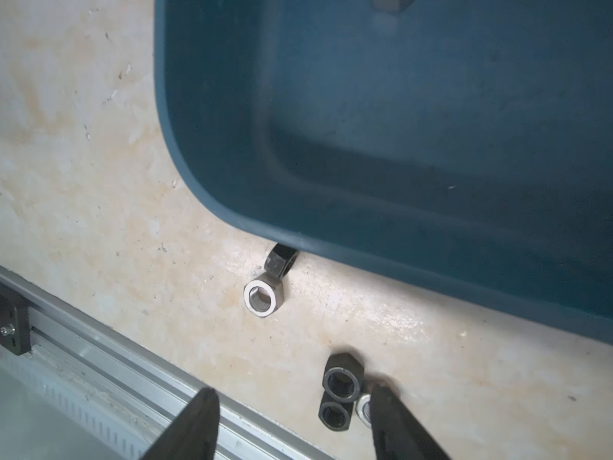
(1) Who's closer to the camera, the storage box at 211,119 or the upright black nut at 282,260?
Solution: The storage box.
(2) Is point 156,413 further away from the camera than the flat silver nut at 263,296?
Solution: Yes.
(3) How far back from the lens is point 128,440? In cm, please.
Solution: Approx. 25.9 centimetres.
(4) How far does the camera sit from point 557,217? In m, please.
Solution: Approx. 0.122 metres.
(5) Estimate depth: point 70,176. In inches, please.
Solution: Approx. 8.7 inches.
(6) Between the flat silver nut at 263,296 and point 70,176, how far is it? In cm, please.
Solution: Approx. 20.3 centimetres.
